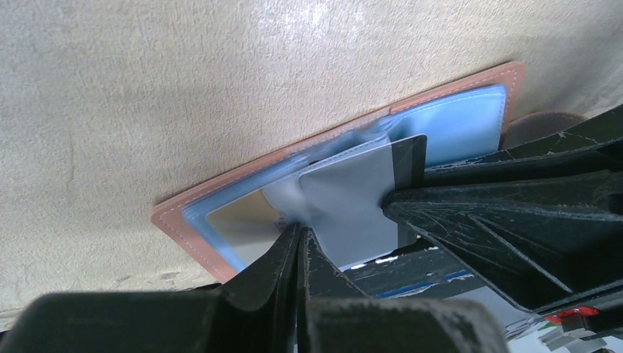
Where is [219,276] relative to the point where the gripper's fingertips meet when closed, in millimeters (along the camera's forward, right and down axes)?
(14, -42, 26)

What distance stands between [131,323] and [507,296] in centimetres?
15.6

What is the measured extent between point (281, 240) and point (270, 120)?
4.3 cm

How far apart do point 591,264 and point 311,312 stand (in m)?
0.141

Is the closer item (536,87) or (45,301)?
(45,301)

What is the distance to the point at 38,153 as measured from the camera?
0.302ft

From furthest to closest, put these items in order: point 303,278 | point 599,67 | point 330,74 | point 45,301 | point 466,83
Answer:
1. point 599,67
2. point 466,83
3. point 330,74
4. point 303,278
5. point 45,301

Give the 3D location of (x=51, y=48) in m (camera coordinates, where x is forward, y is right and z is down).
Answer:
(0.075, -0.064, -0.031)

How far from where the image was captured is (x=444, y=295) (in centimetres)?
31.2

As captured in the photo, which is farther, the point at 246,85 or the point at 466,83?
the point at 466,83

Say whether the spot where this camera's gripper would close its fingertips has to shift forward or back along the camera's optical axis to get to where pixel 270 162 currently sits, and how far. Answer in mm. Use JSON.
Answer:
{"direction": "back", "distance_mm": 27}

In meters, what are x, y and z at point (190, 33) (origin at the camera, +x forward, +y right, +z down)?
(0.083, -0.033, -0.039)

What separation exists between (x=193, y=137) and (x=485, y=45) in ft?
0.369

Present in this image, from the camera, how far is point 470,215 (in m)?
0.132

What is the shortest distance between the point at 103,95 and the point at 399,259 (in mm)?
202

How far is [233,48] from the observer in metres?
0.089

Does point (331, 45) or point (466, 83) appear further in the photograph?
point (466, 83)

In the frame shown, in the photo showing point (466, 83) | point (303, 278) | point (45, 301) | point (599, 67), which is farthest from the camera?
point (599, 67)

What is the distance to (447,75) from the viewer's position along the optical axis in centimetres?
12.3

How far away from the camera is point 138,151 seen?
10.3cm

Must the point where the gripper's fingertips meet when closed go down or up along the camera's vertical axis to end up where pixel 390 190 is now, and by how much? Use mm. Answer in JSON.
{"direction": "up", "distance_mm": 19}

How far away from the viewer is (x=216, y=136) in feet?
0.356

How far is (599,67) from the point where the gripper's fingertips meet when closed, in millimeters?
164

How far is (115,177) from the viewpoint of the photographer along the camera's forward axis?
0.350 ft

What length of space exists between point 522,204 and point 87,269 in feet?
0.588

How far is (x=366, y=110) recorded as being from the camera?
12.2 cm

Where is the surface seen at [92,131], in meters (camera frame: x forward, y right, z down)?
(0.093, -0.066, -0.014)
